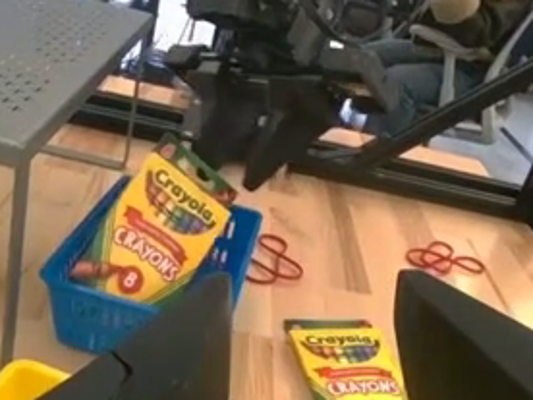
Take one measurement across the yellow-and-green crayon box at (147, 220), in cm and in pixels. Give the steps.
Physical size ≈ 6.4 cm
Endpoints: (118, 201), (201, 258)
Size in pixels = √((201 − 118)² + (258 − 201)²) = 101 px
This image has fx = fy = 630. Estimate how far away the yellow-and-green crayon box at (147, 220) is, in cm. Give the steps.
Distance = focal length × physical size ÷ size in pixels = 630 × 6.4 ÷ 101 = 39.9 cm
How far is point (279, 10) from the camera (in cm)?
39.0
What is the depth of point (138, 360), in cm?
7.1
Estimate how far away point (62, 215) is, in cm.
52.5
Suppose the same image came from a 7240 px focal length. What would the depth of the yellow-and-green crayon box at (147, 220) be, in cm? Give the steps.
Distance = focal length × physical size ÷ size in pixels = 7240 × 6.4 ÷ 101 = 458.8 cm
